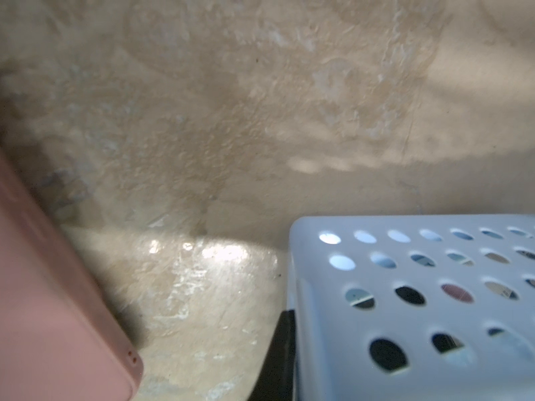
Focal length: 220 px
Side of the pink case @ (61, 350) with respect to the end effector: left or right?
left
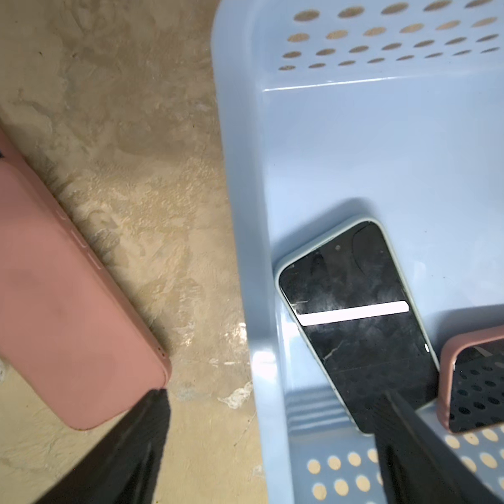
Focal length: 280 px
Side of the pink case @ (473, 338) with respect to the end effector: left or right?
right
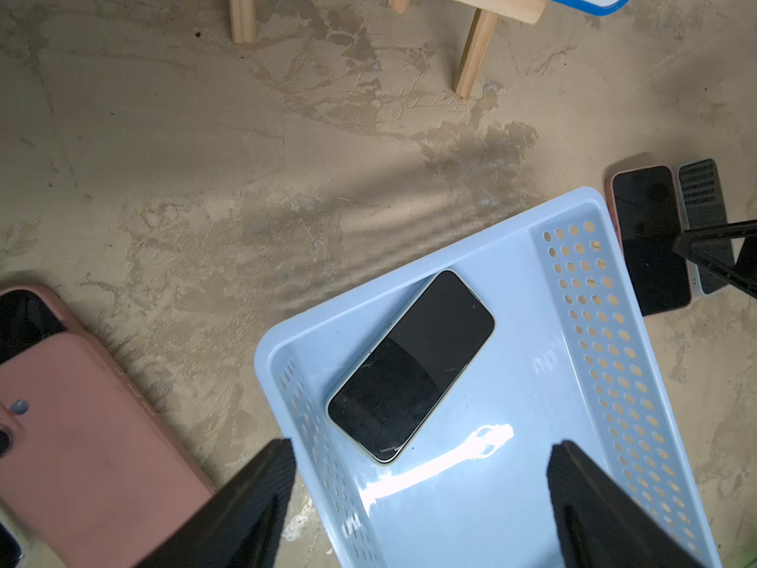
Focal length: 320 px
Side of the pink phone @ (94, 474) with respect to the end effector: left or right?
left
